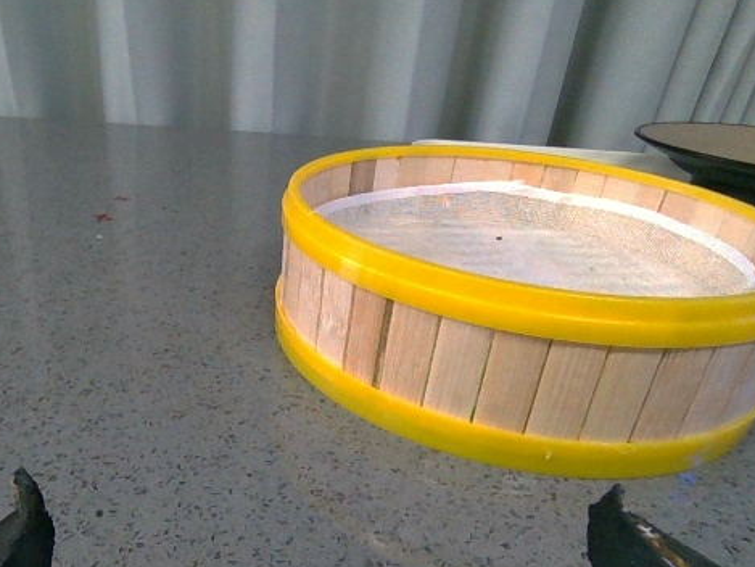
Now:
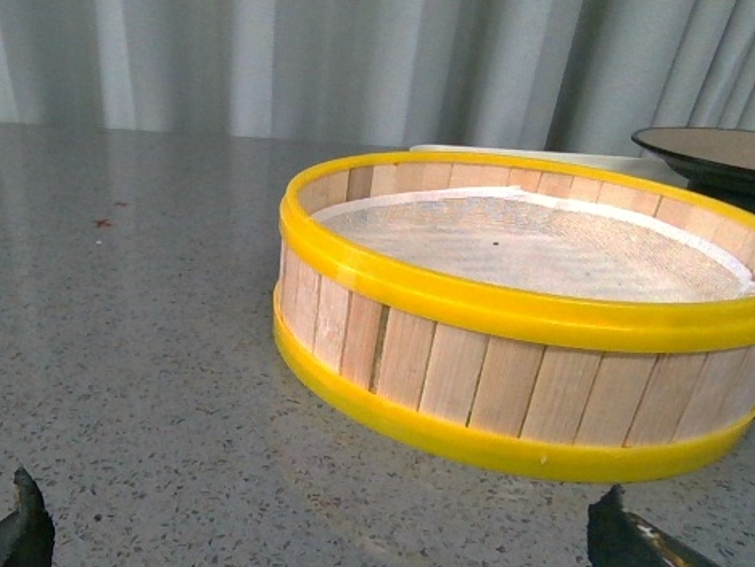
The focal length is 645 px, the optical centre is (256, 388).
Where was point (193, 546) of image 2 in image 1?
[196, 542]
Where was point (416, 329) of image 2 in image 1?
[420, 323]
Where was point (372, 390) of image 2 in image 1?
[375, 385]
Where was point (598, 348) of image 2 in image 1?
[603, 343]
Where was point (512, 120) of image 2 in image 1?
[514, 115]
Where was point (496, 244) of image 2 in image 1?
[499, 238]
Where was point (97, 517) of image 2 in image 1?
[98, 513]
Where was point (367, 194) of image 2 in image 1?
[370, 188]
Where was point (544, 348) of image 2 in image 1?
[550, 343]
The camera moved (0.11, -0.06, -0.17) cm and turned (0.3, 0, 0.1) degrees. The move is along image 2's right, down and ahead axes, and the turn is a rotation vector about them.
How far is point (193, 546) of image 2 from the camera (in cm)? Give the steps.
Same point in image 1: (196, 542)
Lens distortion: small
Without the rotation = (196, 542) rotated by (-0.3, 0, -0.1) degrees = (196, 546)
Disparity in x = 196 - 193 = 3 px, too small to triangulate
Depth by eye ~ 19.2 cm
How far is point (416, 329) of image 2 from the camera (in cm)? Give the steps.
Same point in image 1: (420, 323)
Lens distortion: small
Without the rotation = (420, 323) rotated by (-0.3, 0, -0.1) degrees = (420, 326)
Disparity in x = 420 - 416 = 4 px, too small to triangulate
Depth by eye ~ 21.7 cm
